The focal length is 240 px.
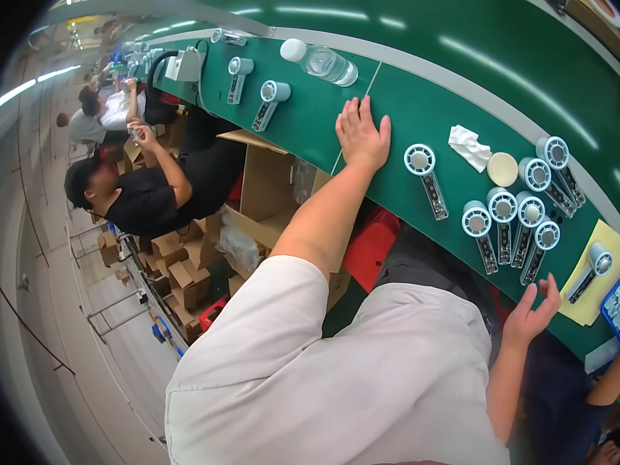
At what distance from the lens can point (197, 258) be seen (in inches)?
75.73

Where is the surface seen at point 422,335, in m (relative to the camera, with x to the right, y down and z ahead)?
(0.133, 0.125, 0.244)

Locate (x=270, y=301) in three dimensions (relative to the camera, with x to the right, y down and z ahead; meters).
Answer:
(-0.041, 0.070, 0.233)

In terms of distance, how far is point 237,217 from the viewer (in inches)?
38.13

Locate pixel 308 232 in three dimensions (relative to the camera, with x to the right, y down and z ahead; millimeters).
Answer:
(-2, 0, 316)

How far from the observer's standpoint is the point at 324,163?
0.575 m

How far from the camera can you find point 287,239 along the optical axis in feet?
1.055

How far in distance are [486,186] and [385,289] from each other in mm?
316

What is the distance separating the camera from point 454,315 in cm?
37.3

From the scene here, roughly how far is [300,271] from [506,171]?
40.3cm

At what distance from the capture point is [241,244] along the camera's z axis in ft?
5.336

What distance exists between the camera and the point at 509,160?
30.3cm

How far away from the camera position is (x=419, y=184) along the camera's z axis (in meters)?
0.443

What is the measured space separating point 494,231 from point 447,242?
4.57 inches

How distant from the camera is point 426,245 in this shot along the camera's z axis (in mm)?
623
